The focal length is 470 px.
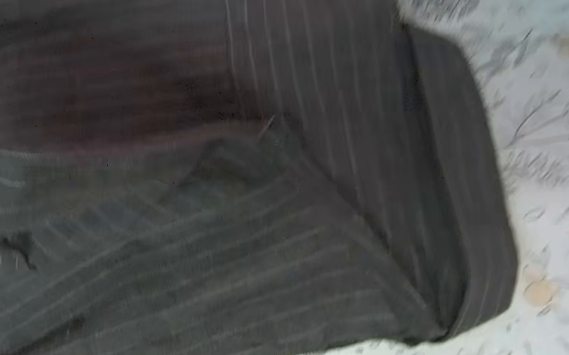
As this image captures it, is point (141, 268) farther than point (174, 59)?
No

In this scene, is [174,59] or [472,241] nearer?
[472,241]

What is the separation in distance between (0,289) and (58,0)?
18.7 cm

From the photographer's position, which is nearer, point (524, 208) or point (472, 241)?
point (472, 241)

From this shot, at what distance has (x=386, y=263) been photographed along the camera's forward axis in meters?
0.261

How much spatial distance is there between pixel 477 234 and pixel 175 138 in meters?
0.174

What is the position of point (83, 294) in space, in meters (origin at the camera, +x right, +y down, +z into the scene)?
(-0.125, 0.068, 0.274)

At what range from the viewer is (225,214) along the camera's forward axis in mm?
277

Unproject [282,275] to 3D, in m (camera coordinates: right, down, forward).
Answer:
(-0.004, 0.051, 0.264)

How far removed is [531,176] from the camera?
29.3 cm

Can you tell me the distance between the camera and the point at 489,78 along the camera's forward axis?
1.008 ft

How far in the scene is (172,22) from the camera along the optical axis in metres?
0.301

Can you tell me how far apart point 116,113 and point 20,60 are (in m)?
0.083

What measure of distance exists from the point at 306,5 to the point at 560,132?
156 mm

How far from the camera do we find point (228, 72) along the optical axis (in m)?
0.292

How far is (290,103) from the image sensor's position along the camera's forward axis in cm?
28.9

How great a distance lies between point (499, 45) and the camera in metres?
0.311

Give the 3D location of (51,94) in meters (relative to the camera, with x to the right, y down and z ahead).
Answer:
(-0.164, -0.054, 0.307)

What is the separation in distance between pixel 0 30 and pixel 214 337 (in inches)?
9.86

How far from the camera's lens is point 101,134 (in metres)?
0.306

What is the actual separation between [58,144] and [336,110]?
0.607 feet
